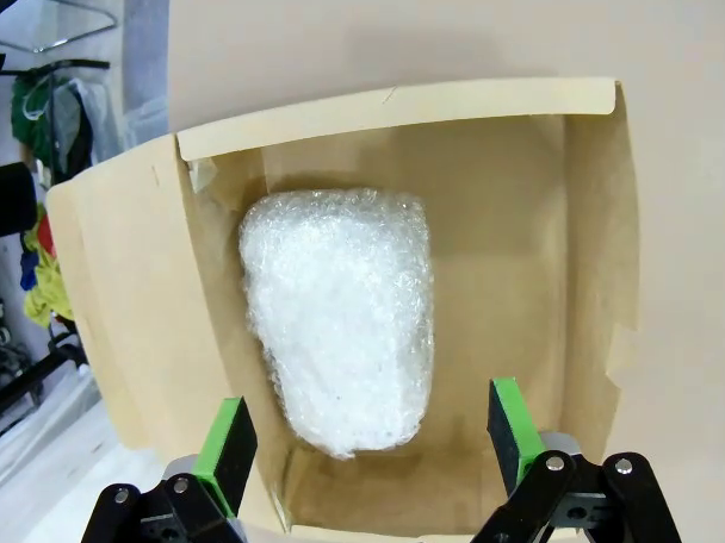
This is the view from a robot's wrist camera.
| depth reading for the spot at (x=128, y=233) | 21 centimetres |
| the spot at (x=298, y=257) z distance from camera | 19 centimetres |
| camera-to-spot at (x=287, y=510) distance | 24 centimetres |
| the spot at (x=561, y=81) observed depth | 13 centimetres |
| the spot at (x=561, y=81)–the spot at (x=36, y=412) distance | 183 centimetres |
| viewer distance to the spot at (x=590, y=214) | 20 centimetres |
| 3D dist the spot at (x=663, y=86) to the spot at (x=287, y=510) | 34 centimetres |
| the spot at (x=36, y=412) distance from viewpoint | 125 centimetres |
